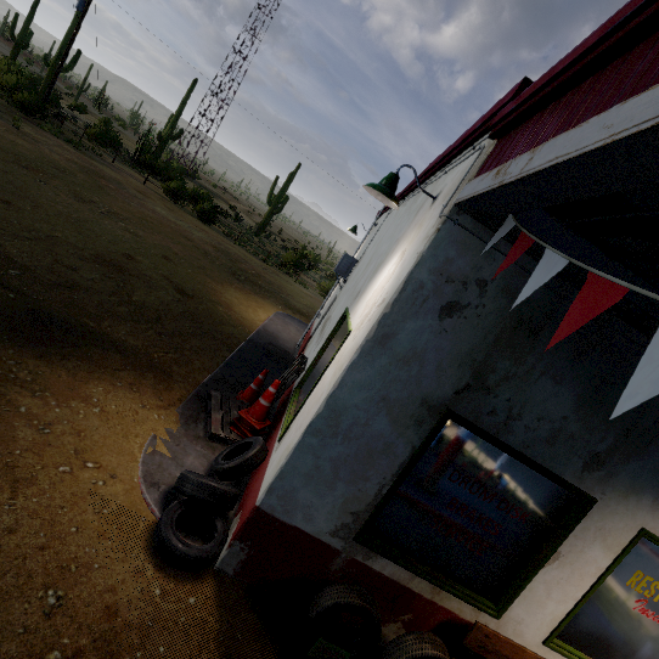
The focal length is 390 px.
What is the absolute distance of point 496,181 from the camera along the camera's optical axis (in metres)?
2.31

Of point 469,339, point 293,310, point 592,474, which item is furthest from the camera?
point 293,310

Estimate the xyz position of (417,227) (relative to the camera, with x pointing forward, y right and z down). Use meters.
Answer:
(4.12, 0.95, -1.09)

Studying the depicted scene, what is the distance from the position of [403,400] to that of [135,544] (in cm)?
277

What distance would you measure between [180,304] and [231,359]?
238cm

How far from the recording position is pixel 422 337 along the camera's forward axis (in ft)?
11.0

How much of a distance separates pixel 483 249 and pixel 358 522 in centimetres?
275

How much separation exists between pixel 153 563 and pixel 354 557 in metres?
1.84

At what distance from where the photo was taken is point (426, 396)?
347 centimetres

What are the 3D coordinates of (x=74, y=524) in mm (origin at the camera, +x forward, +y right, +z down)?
(3465, -2191, 1683)

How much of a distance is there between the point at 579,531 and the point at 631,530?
1.66 feet

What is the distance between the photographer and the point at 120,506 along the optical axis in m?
3.91

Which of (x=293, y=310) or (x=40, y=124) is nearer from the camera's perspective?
(x=293, y=310)

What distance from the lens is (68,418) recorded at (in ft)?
14.7

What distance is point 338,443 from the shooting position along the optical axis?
358cm

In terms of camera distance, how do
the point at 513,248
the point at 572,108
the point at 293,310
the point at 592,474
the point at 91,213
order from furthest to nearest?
the point at 293,310 → the point at 91,213 → the point at 592,474 → the point at 513,248 → the point at 572,108

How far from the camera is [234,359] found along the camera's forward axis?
8562 millimetres

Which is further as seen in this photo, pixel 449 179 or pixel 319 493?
pixel 449 179

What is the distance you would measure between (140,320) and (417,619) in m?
6.68

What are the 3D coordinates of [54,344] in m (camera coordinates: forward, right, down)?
(5.54, -3.81, 0.21)

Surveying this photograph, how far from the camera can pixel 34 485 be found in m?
3.56

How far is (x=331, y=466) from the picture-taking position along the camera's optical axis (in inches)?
143
